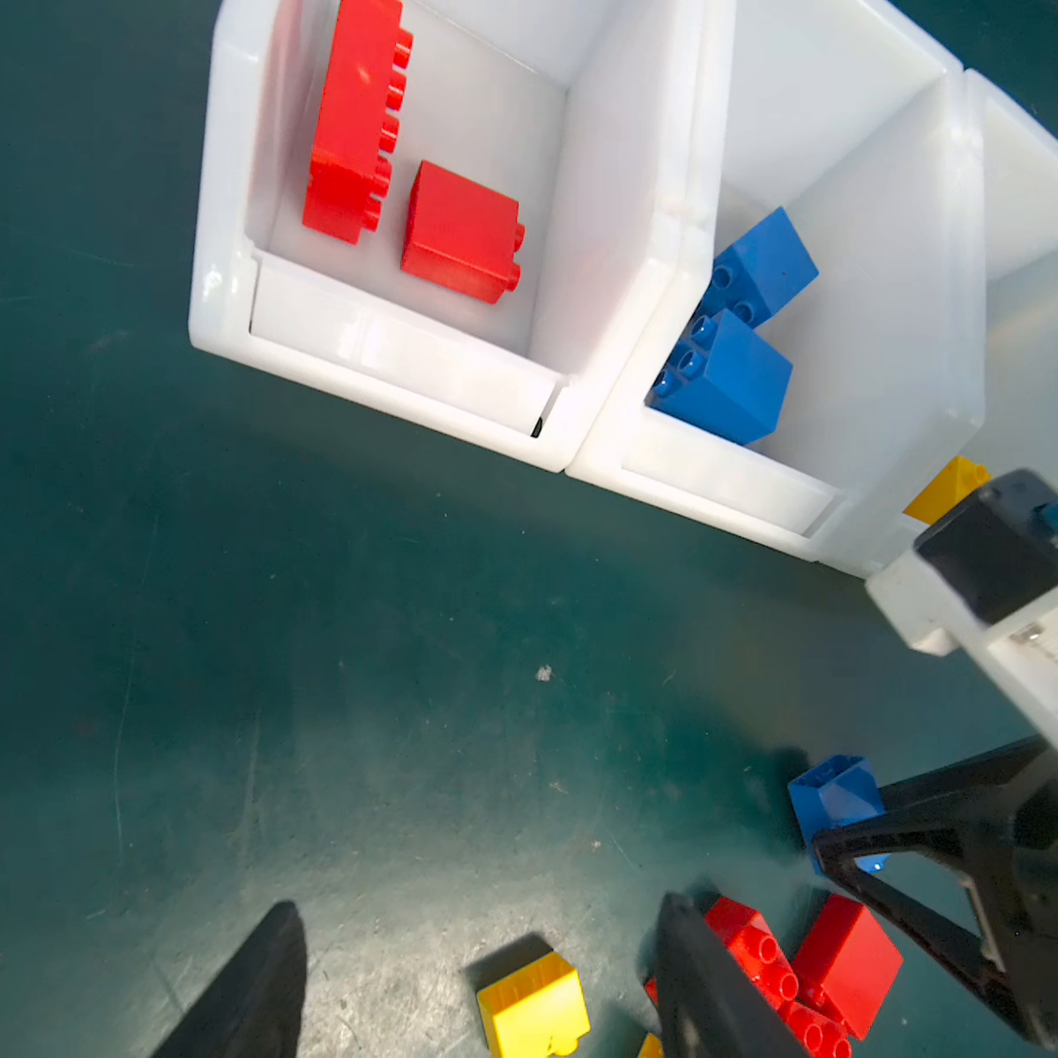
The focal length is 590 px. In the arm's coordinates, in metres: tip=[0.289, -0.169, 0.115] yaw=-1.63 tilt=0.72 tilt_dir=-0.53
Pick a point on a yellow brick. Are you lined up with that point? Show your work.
Yellow brick: pixel (532, 1011)
Spot straight below the gripper: (363, 769)
Gap right in the image: about 0.053 m
Gap up in the image: about -0.071 m
Image right, in the arm's axes = (cos(yaw), sin(yaw)) = (cos(-1.63), sin(-1.63)) = (-0.059, -0.998)
Image up, in the arm's axes = (-sin(yaw), cos(yaw)) = (0.998, -0.059)
Move = gap right * image right + gap up * image up = 0.053 * (-0.059, -0.998) + (-0.071) * (0.998, -0.059) = (-0.074, -0.049) m
New position = tip + move = (0.289, -0.169) + (-0.074, -0.049) = (0.215, -0.218) m
Distance to move = sqrt((-0.074)^2 + (-0.049)^2) = 0.089 m
Lined up (within 0.02 m)? 0.089 >= 0.02, so no
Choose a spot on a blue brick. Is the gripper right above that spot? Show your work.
Blue brick: pixel (763, 270)
Spot straight below the gripper: (363, 769)
Gap right in the image: about 0.152 m
Gap up in the image: about 0.177 m
Image right, in the arm's axes = (cos(yaw), sin(yaw)) = (cos(-1.63), sin(-1.63)) = (-0.059, -0.998)
Image up, in the arm's axes = (-sin(yaw), cos(yaw)) = (0.998, -0.059)
Move = gap right * image right + gap up * image up = 0.152 * (-0.059, -0.998) + 0.177 * (0.998, -0.059) = (0.168, -0.162) m
New position = tip + move = (0.289, -0.169) + (0.168, -0.162) = (0.457, -0.331) m
Distance to move = sqrt(0.168^2 + (-0.162)^2) = 0.233 m
Lined up (within 0.02 m)? 0.233 >= 0.02, so no
